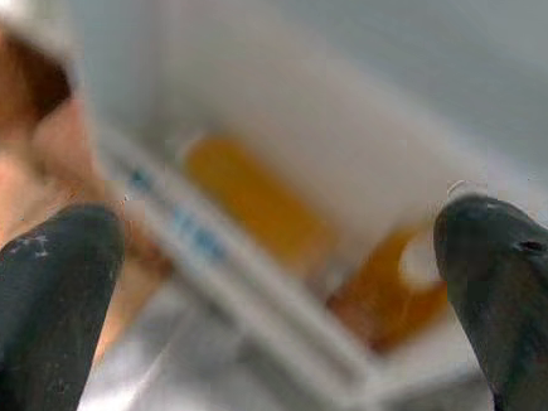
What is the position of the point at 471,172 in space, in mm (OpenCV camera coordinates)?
(79, -13, 210)

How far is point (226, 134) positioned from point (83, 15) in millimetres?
150

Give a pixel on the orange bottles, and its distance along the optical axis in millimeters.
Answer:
(383, 289), 372 millimeters

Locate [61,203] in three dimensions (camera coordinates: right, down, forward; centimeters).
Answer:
(-34.9, -0.3, 82.5)

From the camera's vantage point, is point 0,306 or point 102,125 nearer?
point 0,306

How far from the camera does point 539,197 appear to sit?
0.202 metres

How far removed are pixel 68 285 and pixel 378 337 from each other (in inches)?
13.50

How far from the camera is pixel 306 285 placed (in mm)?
431

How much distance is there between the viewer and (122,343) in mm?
743

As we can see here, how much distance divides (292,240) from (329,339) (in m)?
0.087

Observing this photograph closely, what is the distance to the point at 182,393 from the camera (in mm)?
725

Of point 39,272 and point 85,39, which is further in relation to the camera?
point 85,39

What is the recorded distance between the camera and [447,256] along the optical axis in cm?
10.1

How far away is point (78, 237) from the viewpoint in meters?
0.078

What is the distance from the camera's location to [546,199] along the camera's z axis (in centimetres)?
20.2

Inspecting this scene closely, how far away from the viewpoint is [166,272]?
0.793 metres

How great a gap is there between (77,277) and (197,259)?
0.403 metres

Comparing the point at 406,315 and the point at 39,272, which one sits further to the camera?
the point at 406,315
